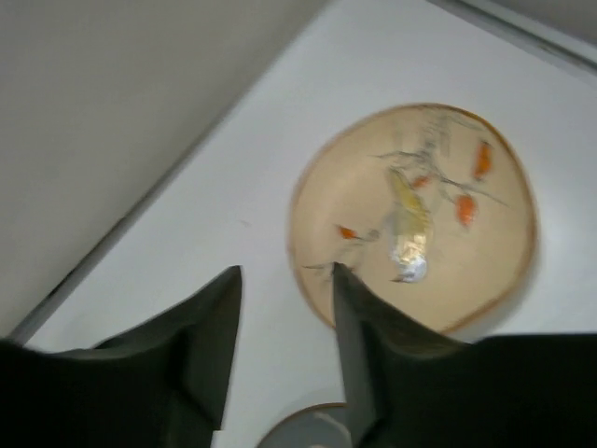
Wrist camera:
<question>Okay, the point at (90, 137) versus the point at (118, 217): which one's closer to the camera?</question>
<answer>point at (90, 137)</answer>
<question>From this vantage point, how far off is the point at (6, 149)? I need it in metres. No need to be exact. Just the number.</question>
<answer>0.43</answer>
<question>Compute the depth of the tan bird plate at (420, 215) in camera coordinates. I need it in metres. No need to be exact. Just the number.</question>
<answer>0.30</answer>
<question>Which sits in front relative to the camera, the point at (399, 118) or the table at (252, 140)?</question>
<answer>point at (399, 118)</answer>
